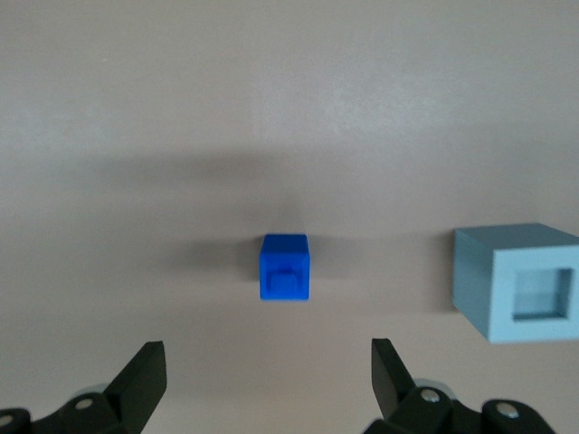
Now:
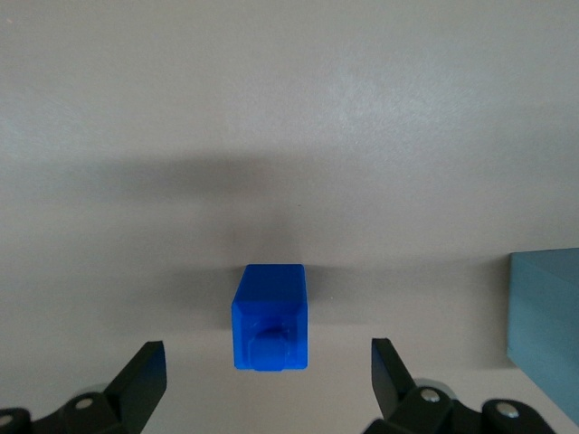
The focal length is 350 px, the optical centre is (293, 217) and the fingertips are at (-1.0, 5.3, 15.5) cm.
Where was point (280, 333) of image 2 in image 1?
[293, 272]
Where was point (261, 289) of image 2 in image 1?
[279, 246]
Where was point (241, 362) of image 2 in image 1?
[265, 292]
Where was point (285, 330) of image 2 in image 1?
[295, 271]
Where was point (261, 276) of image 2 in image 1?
[278, 238]
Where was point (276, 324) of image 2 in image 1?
[289, 269]
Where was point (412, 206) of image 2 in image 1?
[384, 193]
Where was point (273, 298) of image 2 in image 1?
[287, 251]
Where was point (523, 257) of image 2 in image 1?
[463, 231]
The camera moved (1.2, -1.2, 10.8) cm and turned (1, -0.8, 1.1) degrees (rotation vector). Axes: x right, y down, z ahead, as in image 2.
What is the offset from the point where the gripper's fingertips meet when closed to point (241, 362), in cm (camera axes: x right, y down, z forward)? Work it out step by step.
In image 1: (265, 292)
Lens distortion: small
With the camera's turn undone = (265, 292) rotated by (-1, 0.8, -1.1) degrees = (271, 299)
Shift in y = 299 - 362 = -63 px
Pixels from centre = 299 - 217 = 82 px
Depth = (focal length · move down - pixels from centre · move ahead) / shift = (350 · (-1.2) - 82 · 10.8) / (-63) = (-420 - 885.6) / (-63) = -1305.6 / (-63) = 20.7 cm
Right of the camera = (x - centre x) · depth / focal length = (241 - 293) · 20.7 / 350 = -3.1 cm
Down from the camera = (y - centre y) · depth / focal length = (362 - 217) · 20.7 / 350 = 8.6 cm
From the fingertips = (right, down, depth) - fingertips = (-3.1, 8.6, 20.7) - (-1.0, 5.3, 15.5) = (-2.1, 3.3, 5.2) cm
Would the fingertips close on that exact spot? no
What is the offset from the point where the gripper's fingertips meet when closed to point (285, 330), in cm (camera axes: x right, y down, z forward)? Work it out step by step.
In image 1: (295, 271)
Lens distortion: small
With the camera's turn undone = (295, 271) rotated by (-1, 0.8, -1.1) degrees = (301, 277)
Shift in y = 277 - 330 = -53 px
Pixels from centre = 277 - 217 = 60 px
Depth = (focal length · move down - pixels from centre · move ahead) / shift = (350 · (-1.2) - 60 · 10.8) / (-53) = (-420 - 648) / (-53) = -1068 / (-53) = 20.2 cm
Right of the camera = (x - centre x) · depth / focal length = (285 - 293) · 20.2 / 350 = -0.5 cm
Down from the camera = (y - centre y) · depth / focal length = (330 - 217) · 20.2 / 350 = 6.5 cm
From the fingertips = (right, down, depth) - fingertips = (-0.5, 6.5, 20.2) - (-1.0, 5.3, 15.5) = (0.5, 1.2, 4.7) cm
Would the fingertips close on that exact spot? no
